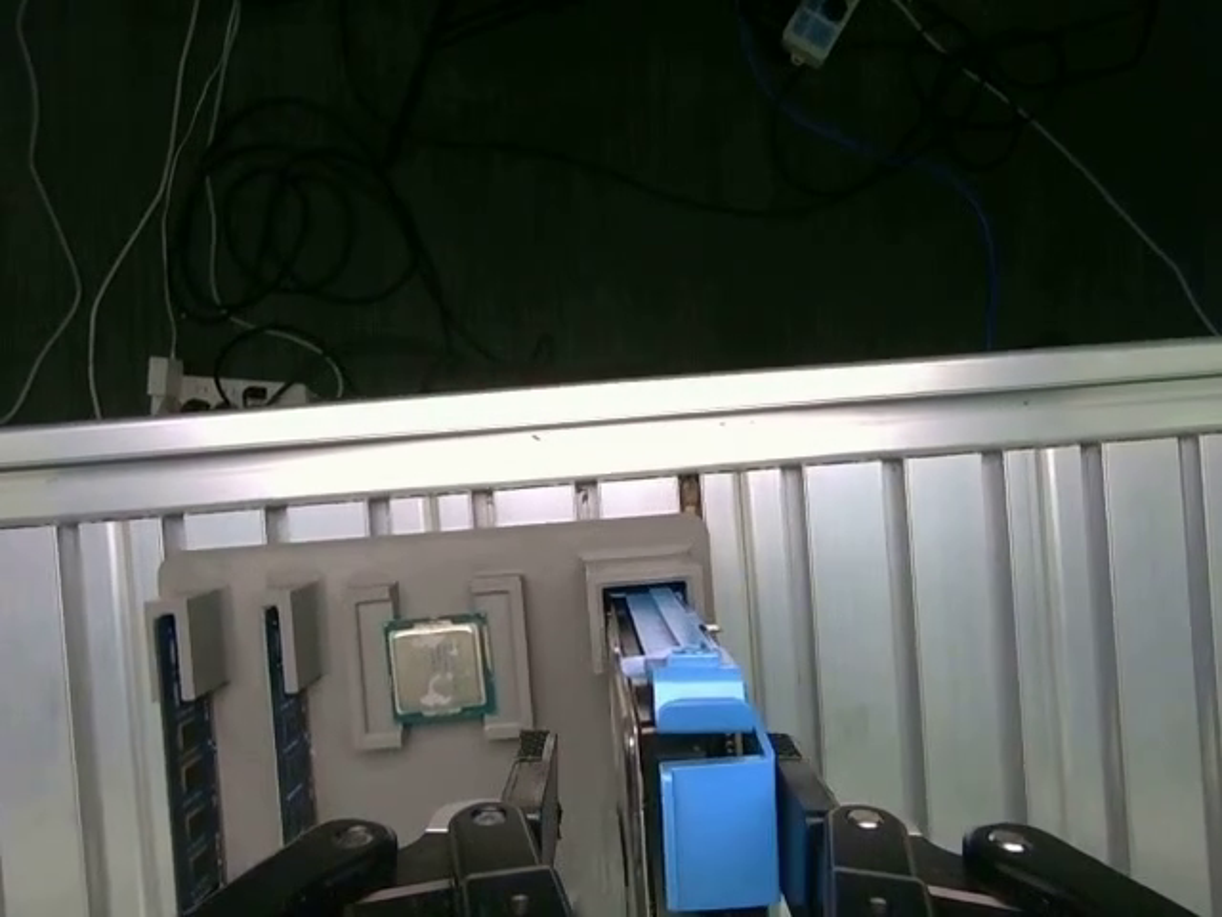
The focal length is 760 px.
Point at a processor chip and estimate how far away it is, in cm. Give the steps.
Location: (440, 658)
Edges: (389, 673), (488, 663)
Span in pixels = √((488 − 389)² + (673 − 663)²) = 100 px
True span ≈ 3.5 cm
Depth = focal length × true span ÷ span in pixels = 760 × 3.5 ÷ 100 = 26.6 cm
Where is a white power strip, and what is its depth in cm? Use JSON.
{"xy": [176, 392], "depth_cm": 109.3}
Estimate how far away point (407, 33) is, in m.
1.104
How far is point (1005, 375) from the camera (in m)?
0.292
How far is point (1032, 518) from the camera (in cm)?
29.4
